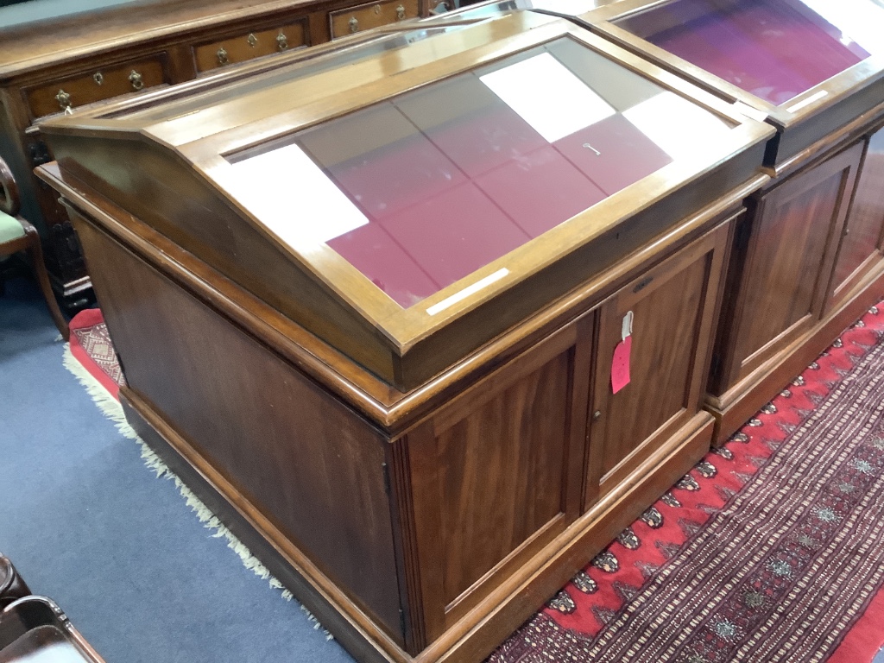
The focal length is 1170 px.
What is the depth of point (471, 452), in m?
2.12
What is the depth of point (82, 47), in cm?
324.7
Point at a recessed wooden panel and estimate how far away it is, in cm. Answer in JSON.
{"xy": [254, 424], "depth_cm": 235.6}
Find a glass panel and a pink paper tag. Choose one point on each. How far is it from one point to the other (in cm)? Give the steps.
Glass panel: at (472, 167), depth ≈ 216.9 cm
Pink paper tag: at (621, 364), depth ≈ 237.2 cm
Gap in the image plane ≈ 48.4 cm
Depth gap = 237.2 - 216.9 = 20.3 cm
Total distance = sqrt(gap in the image plane^2 + depth gap^2) = sqrt(48.4^2 + 20.3^2) = 52.5 cm
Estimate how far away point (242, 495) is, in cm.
260.6
